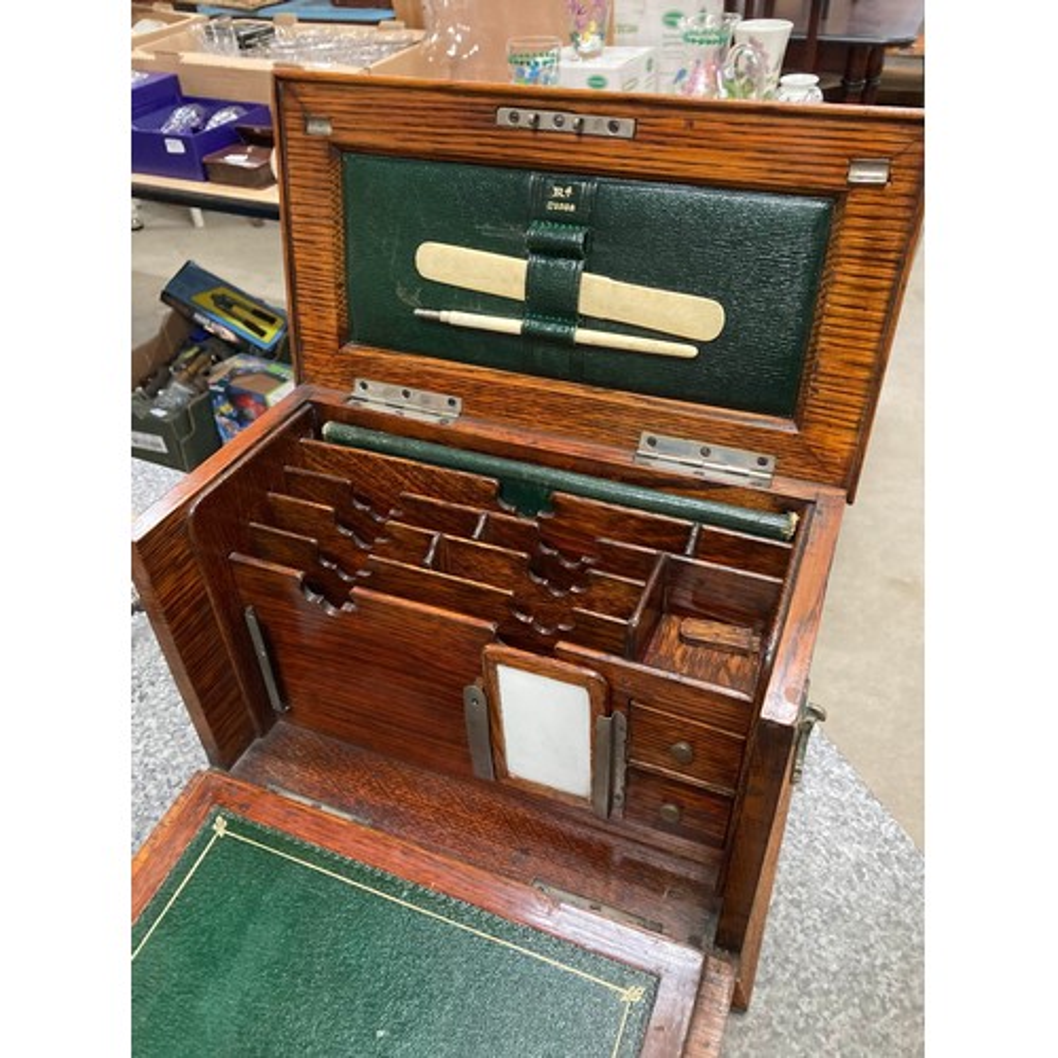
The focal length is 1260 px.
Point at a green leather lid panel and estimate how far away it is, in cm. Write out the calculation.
Pixel: (618, 246)
Edges: (348, 238), (813, 305)
Span in pixels = sqrt((813 - 348)^2 + (305 - 238)^2) = 470 px
Actual span ≈ 29.0 cm
Depth = focal length * actual span / span in pixels = 1260 * 29.0 / 470 = 77.7 cm
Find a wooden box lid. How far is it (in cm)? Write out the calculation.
Pixel: (637, 229)
Edges: (282, 210), (898, 299)
Span in pixels = sqrt((898 - 282)^2 + (299 - 210)^2) = 622 px
Actual span ≈ 38.2 cm
Depth = focal length * actual span / span in pixels = 1260 * 38.2 / 622 = 77.4 cm
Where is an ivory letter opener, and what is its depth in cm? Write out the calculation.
Pixel: (591, 290)
Edges: (415, 257), (722, 322)
Span in pixels = sqrt((722 - 415)^2 + (322 - 257)^2) = 314 px
Actual span ≈ 19.4 cm
Depth = focal length * actual span / span in pixels = 1260 * 19.4 / 314 = 77.8 cm
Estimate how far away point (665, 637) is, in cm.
80.1
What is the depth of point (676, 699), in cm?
70.4
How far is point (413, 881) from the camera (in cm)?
72.4
